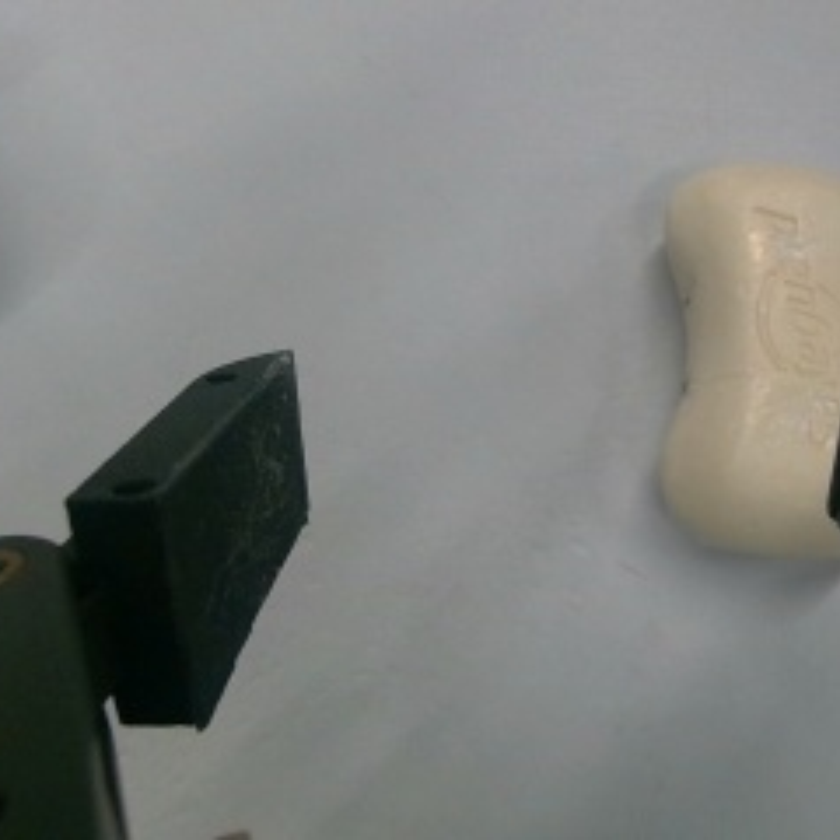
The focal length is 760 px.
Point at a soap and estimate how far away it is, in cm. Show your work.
Location: (771, 225)
Opposite edges: (766, 554), (772, 169)
Span in the image = √((772 − 766)² + (554 − 169)²) = 385 px
True span ≈ 8.7 cm
Distance from the camera = focal length × true span / span in the image = 760 × 8.7 / 385 = 17.2 cm
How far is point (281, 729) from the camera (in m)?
0.161
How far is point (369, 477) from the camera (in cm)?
17.8
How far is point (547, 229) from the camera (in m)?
0.200
